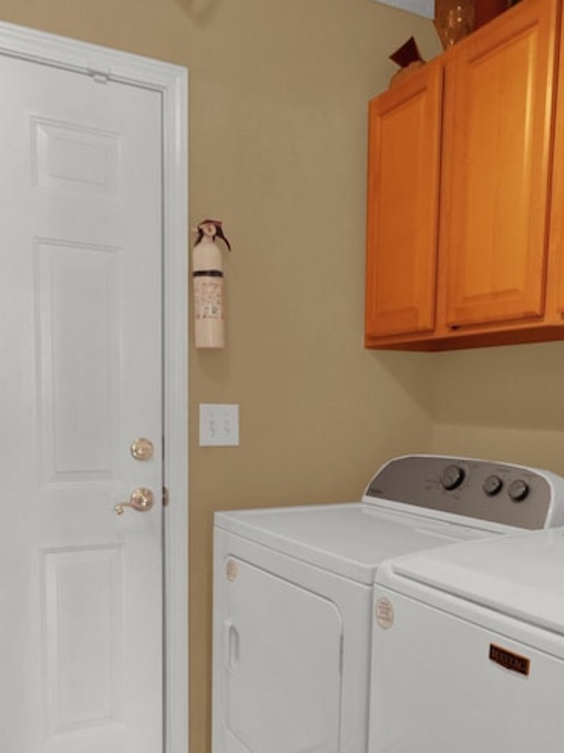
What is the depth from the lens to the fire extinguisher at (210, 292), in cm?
192.9
